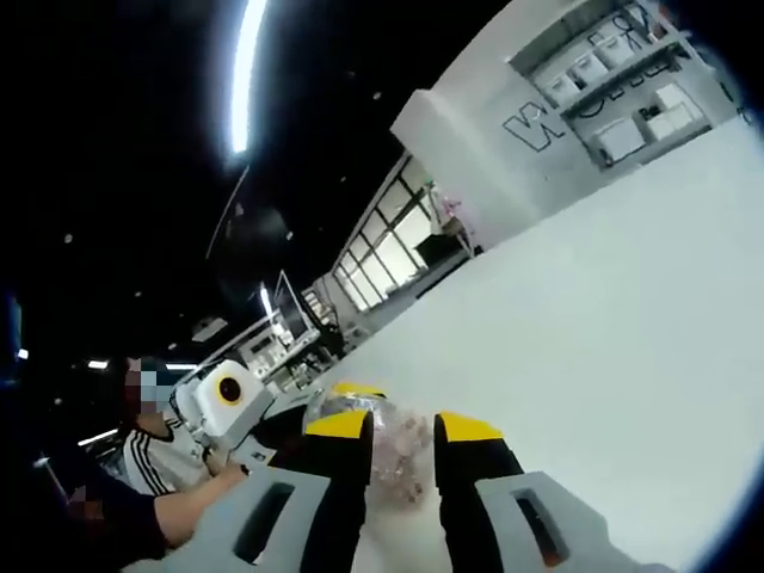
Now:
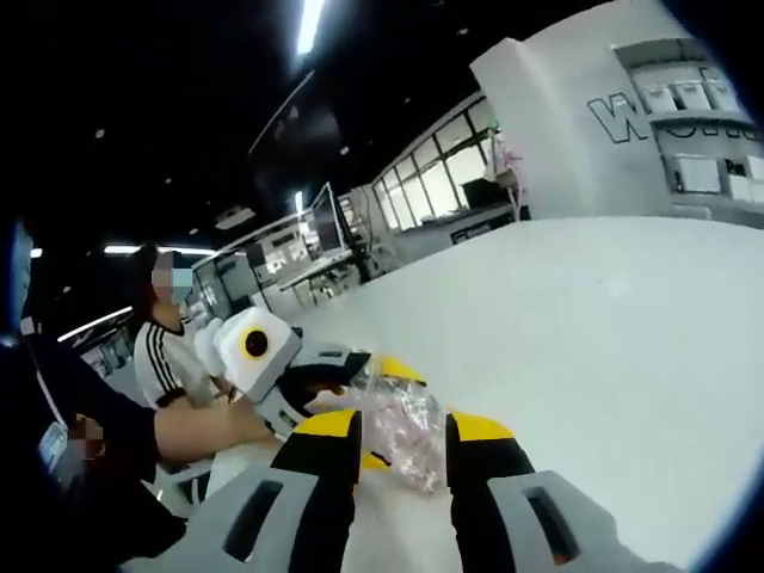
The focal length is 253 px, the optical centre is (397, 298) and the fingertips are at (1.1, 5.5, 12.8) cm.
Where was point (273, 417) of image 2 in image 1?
[248, 459]
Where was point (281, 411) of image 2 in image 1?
[256, 452]
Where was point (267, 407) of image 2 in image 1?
[243, 451]
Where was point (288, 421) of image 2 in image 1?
[261, 459]
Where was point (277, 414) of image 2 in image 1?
[252, 456]
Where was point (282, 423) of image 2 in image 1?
[256, 462]
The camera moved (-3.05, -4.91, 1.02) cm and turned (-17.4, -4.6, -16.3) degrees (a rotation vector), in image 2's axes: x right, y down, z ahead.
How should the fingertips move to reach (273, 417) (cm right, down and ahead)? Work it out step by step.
Same point in image 1: (248, 459)
Lens distortion: too large to triangulate
Depth by eye: about 17.0 cm
Right of the camera: about -10.0 cm
Down from the camera: about 9.6 cm
From the fingertips = (right, down, depth) - fingertips = (-10.0, 9.6, 17.0) - (1.1, 5.5, 12.8) = (-11.1, 4.1, 4.2) cm
Between the fingers? no
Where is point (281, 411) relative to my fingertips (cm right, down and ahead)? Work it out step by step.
Same point in image 1: (256, 452)
Lens distortion: too large to triangulate
Depth by eye: about 17.1 cm
Right of the camera: about -9.2 cm
Down from the camera: about 9.0 cm
From the fingertips = (right, down, depth) - fingertips = (-9.2, 9.0, 17.1) - (1.1, 5.5, 12.8) = (-10.3, 3.5, 4.3) cm
Between the fingers? no
